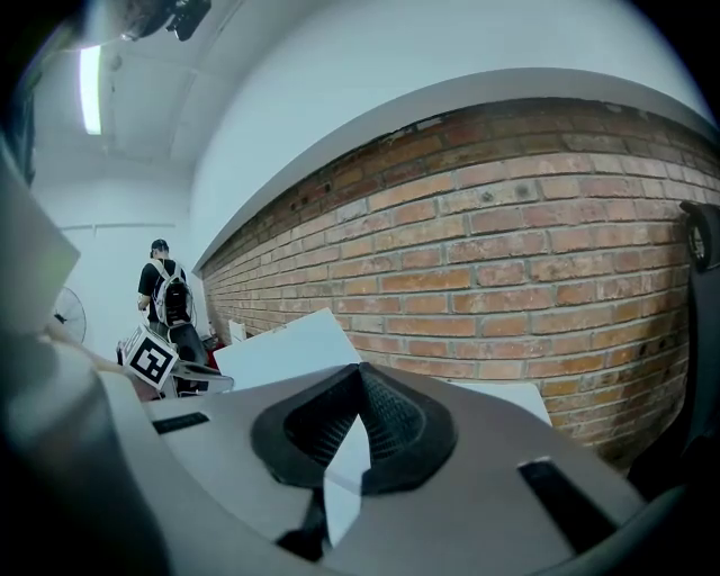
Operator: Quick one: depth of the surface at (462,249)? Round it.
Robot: The depth is 35 cm.
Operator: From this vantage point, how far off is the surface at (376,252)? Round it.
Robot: Maybe 46 cm.
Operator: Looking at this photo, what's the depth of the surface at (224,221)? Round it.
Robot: Maybe 76 cm.
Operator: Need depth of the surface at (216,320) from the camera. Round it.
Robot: 157 cm or so.
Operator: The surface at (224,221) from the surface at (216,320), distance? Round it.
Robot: approx 144 cm
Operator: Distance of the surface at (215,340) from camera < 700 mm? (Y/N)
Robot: N
